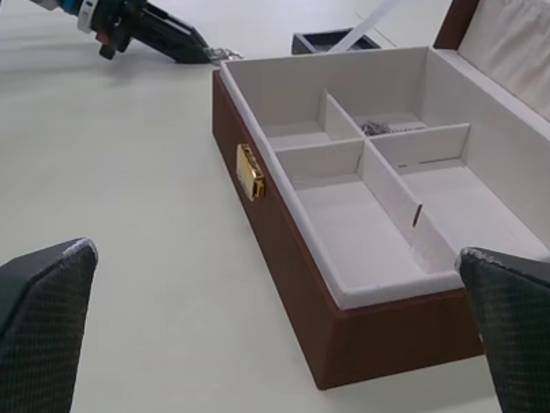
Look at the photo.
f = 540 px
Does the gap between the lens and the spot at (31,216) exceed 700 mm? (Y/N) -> N
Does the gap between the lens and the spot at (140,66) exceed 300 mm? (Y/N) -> Y
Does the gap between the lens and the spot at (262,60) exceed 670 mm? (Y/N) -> N
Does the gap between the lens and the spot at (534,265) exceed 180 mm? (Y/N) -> N
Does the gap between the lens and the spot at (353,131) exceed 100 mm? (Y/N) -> Y
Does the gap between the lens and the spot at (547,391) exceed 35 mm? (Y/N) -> Y
